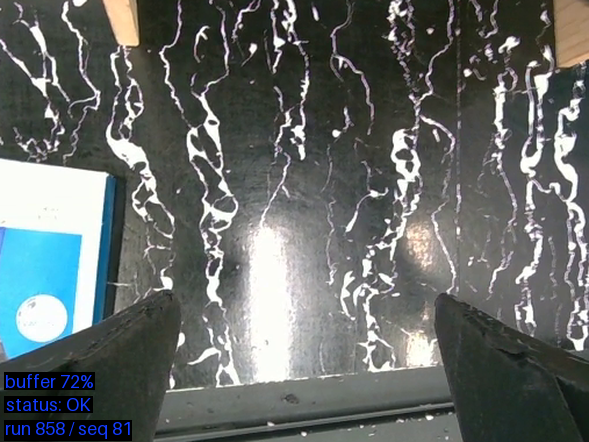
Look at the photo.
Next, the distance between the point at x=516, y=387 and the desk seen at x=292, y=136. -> About 291 millimetres.
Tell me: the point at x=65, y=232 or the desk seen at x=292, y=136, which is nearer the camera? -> The point at x=65, y=232 sits closer.
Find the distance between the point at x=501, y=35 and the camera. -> It's 406 millimetres away.
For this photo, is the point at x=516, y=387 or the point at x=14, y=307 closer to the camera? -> Should be the point at x=516, y=387.
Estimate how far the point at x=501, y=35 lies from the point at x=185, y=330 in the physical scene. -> I'd say 372 millimetres.
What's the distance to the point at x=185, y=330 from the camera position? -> Roughly 335 millimetres.
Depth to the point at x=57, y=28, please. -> 322 millimetres.
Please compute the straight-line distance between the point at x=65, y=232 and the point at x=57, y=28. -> Estimated: 144 millimetres.
